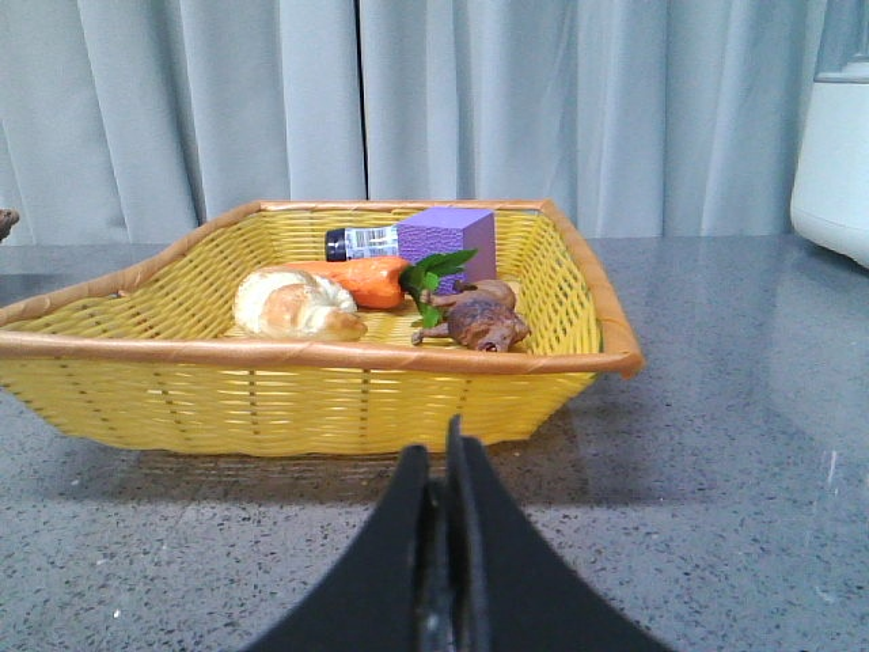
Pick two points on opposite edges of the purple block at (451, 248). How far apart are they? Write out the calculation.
Real span ≈ 8.1 cm
Endpoints: (399, 253), (495, 245)
Span in the image = sqrt((495 - 399)^2 + (253 - 245)^2) = 96 px
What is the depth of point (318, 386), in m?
0.265
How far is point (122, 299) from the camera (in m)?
0.405
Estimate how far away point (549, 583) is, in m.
0.072
